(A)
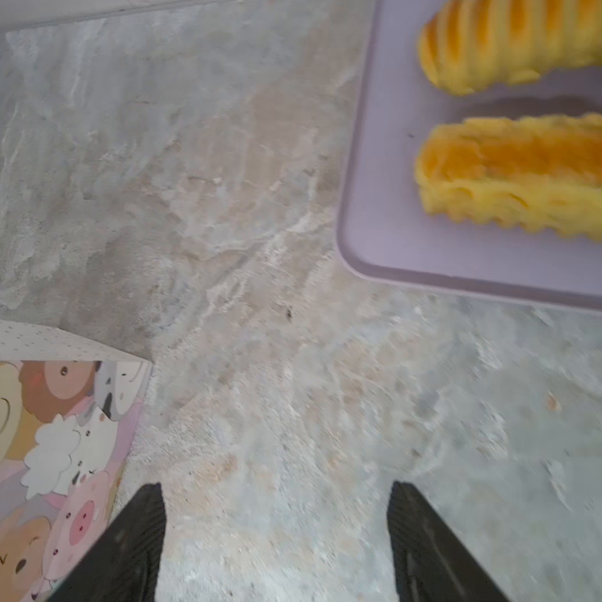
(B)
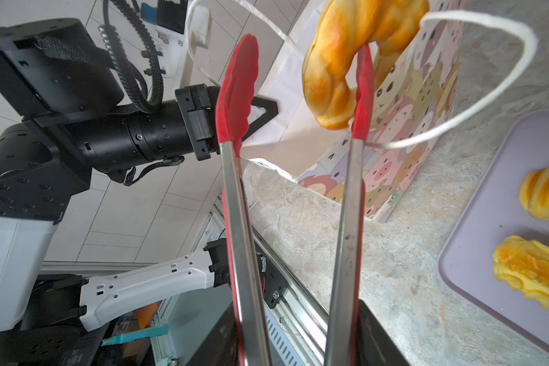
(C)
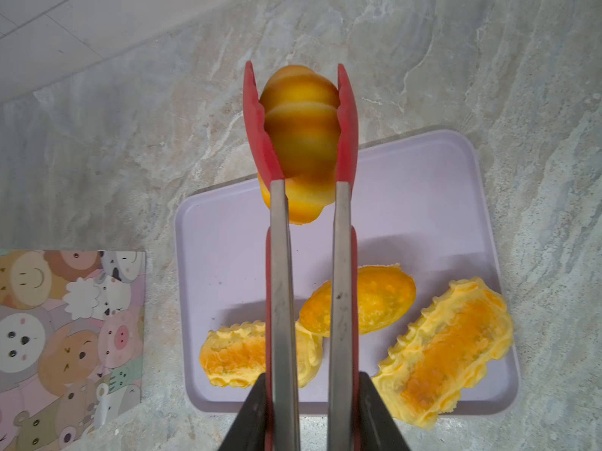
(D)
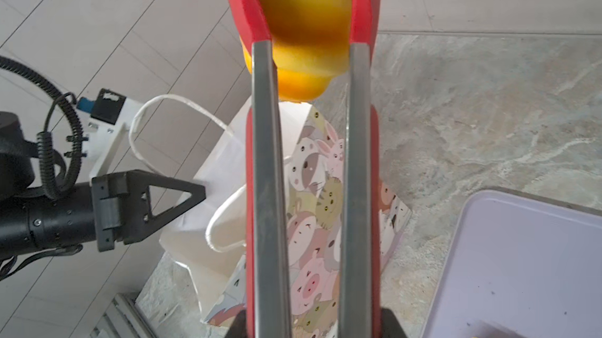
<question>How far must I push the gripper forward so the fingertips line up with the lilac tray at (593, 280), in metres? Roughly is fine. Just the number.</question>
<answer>0.21</answer>
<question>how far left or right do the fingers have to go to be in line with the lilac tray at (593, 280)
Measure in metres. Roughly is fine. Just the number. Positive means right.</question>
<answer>0.31</answer>
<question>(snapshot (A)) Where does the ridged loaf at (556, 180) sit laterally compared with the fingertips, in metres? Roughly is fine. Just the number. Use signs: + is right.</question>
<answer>0.16</answer>
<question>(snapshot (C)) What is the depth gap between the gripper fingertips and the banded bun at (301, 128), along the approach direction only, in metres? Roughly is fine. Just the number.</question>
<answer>0.07</answer>
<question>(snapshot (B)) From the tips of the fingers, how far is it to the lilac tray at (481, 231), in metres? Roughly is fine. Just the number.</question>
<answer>0.35</answer>
